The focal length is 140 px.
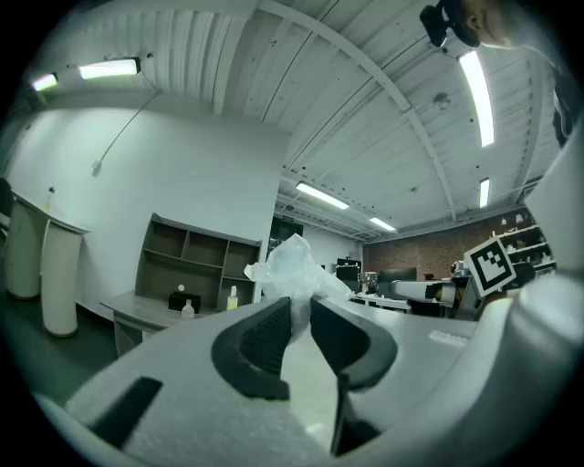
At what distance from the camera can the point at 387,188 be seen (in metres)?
2.527

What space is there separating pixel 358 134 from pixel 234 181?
5.618 feet

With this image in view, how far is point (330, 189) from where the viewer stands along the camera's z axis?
2.897 metres

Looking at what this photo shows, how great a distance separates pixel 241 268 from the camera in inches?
42.81

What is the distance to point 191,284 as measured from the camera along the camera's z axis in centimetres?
87.5

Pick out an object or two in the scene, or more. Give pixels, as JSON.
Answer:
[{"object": "crumpled white wad", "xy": [295, 267]}, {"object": "grey desk", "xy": [137, 314]}]

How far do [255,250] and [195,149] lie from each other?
3.819 ft

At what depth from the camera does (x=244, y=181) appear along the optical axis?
1256 millimetres

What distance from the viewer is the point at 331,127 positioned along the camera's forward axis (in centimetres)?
153.1

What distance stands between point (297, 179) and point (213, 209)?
1848mm

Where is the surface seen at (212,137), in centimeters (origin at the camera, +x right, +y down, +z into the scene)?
(-86.8, -101.1, 115.8)

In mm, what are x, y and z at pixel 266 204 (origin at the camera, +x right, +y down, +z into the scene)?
(-271, -276, 1331)

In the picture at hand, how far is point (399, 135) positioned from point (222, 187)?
230.9cm

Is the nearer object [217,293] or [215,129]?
[217,293]

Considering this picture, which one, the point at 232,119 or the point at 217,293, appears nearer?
the point at 217,293

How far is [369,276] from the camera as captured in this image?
238.3 centimetres

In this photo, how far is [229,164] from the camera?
47.66 inches

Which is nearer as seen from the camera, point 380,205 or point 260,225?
point 260,225
